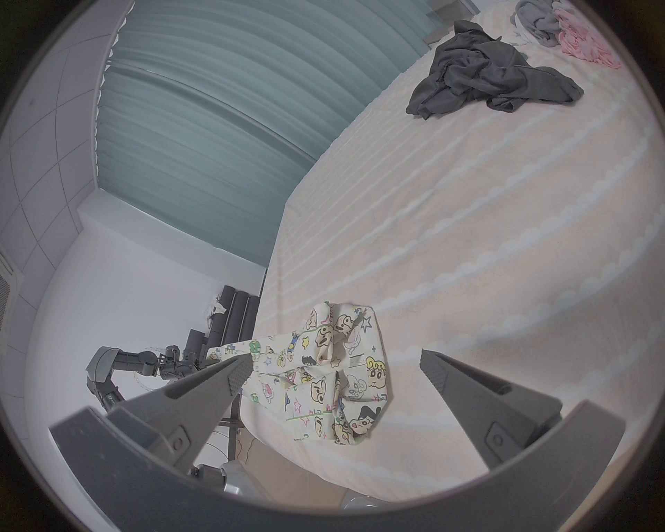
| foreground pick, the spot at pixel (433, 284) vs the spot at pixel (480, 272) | spot at pixel (480, 272) |
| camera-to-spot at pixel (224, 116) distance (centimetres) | 102.7 |
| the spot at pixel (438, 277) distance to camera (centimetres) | 20.7 |
